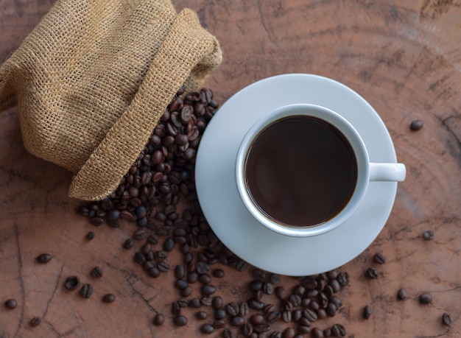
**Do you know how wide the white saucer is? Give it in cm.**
approximately 14.5cm

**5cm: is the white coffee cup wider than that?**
yes

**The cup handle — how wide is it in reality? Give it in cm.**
approximately 1.1cm

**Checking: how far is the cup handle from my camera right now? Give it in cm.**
approximately 50.2cm

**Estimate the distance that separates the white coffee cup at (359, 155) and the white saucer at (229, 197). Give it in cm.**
approximately 10.1cm

